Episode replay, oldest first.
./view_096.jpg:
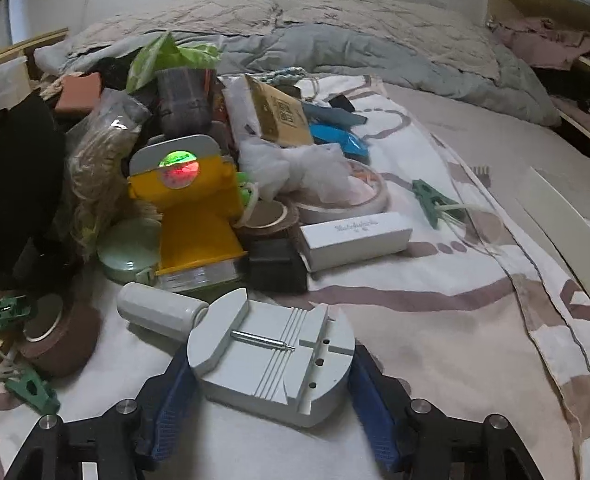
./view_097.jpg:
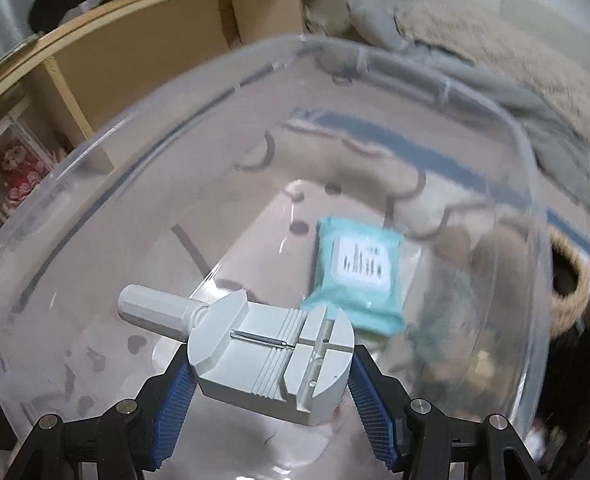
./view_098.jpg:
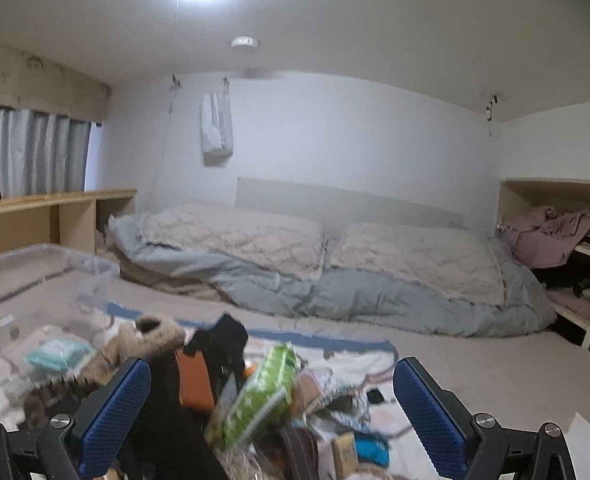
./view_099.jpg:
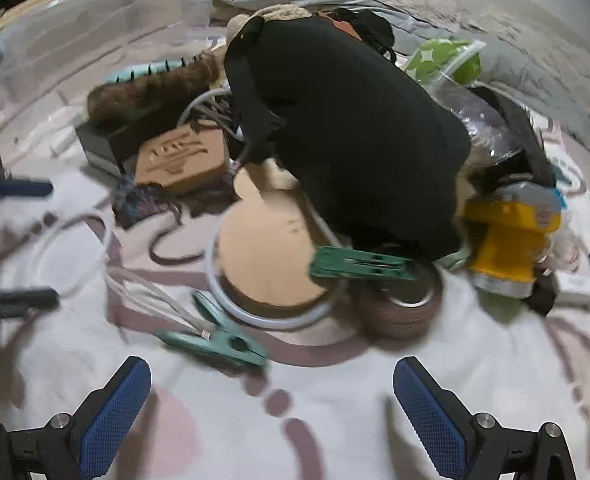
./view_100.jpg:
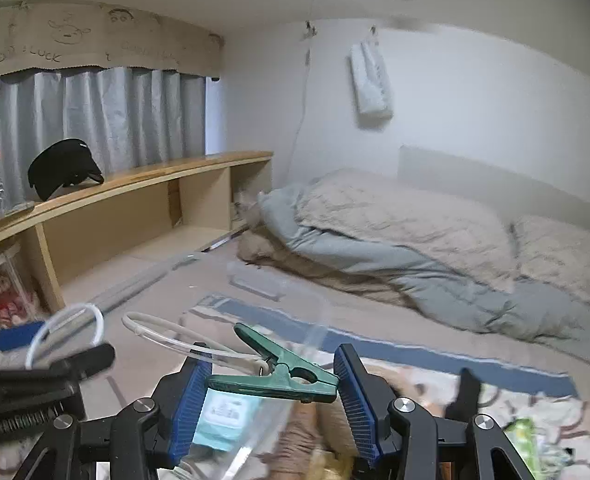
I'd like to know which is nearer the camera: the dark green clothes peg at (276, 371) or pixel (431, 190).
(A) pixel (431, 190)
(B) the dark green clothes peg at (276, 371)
B
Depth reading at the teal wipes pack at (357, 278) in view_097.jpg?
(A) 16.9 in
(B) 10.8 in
B
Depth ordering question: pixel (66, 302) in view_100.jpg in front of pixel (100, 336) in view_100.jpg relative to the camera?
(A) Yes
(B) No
B
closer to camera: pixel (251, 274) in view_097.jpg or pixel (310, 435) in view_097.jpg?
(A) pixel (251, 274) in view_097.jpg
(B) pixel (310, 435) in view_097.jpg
B
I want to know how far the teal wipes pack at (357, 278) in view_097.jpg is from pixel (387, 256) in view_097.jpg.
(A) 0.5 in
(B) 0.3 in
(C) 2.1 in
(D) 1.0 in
C
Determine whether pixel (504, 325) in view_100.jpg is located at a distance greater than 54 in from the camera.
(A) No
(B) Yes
A
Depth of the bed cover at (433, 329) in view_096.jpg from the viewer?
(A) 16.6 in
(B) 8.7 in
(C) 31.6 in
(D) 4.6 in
D
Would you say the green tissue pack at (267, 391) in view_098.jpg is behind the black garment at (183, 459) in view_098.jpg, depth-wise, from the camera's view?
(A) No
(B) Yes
B
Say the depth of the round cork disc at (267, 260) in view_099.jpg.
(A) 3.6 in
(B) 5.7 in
B
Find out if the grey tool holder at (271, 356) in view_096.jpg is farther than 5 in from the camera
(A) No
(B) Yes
A
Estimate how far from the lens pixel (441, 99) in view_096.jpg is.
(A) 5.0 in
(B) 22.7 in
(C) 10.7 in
B
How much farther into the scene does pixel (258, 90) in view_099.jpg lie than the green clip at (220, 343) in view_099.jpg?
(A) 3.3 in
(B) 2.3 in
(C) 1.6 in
B
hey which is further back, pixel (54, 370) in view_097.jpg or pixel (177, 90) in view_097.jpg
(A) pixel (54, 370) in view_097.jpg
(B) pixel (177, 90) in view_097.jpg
A
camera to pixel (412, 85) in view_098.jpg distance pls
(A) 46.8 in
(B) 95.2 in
A
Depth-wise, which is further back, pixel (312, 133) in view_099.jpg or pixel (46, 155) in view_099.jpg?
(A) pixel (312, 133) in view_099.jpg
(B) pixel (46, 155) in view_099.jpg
B
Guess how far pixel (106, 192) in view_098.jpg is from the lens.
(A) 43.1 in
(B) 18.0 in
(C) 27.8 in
A
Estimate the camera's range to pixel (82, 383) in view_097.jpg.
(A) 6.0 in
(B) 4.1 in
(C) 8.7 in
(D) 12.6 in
C
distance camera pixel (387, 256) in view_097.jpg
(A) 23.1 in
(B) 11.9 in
B
